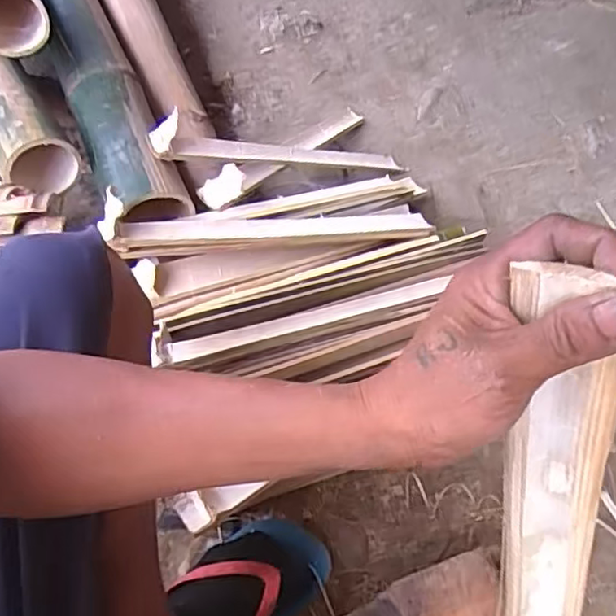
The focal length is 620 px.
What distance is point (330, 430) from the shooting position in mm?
281

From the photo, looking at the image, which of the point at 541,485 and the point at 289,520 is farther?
the point at 289,520

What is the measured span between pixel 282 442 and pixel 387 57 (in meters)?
1.186

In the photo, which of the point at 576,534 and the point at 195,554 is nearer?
the point at 576,534

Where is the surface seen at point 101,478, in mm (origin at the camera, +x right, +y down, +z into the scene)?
(-99, 81, 296)

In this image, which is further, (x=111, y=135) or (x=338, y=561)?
(x=111, y=135)

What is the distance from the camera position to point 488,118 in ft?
3.910

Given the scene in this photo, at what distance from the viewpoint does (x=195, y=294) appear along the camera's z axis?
0.755 m

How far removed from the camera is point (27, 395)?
0.304 m

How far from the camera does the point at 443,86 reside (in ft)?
4.097

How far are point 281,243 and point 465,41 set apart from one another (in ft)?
2.828

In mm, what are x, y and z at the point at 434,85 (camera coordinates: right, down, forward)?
(250, -445, 1249)

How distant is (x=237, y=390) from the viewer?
29.8 cm

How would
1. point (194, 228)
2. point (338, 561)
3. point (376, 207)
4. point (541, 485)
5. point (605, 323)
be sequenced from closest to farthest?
point (605, 323) < point (541, 485) < point (338, 561) < point (194, 228) < point (376, 207)

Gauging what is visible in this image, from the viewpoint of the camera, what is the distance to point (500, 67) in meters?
1.302

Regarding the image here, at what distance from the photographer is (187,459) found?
0.295 meters

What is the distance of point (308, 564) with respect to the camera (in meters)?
0.669

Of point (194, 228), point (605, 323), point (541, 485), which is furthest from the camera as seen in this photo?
point (194, 228)

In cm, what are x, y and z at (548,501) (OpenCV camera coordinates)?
(12.6, 10.2, 33.8)

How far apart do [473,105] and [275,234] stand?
615 mm

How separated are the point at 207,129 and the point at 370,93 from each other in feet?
1.276

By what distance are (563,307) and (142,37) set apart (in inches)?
41.20

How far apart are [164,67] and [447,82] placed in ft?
1.870
